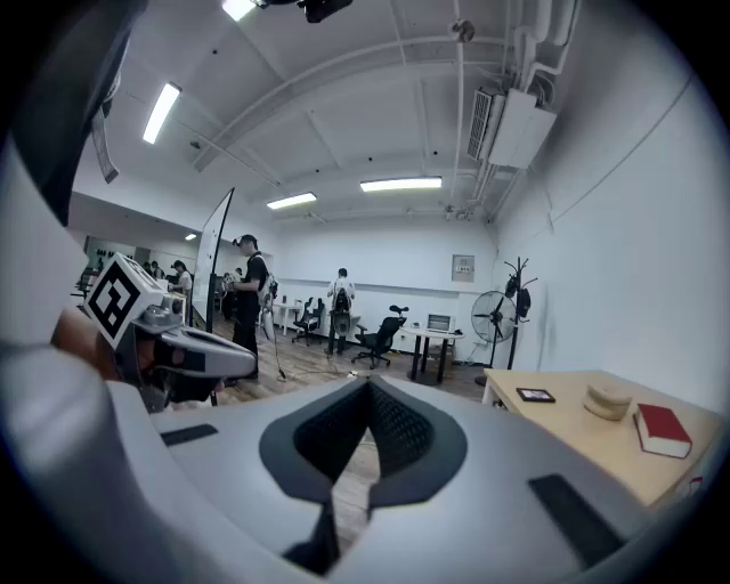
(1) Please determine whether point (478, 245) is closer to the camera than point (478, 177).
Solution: No
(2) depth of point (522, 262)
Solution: 199 cm
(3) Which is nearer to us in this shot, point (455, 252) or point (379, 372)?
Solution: Point (379, 372)
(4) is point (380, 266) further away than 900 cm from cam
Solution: No
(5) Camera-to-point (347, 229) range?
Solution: 415 cm
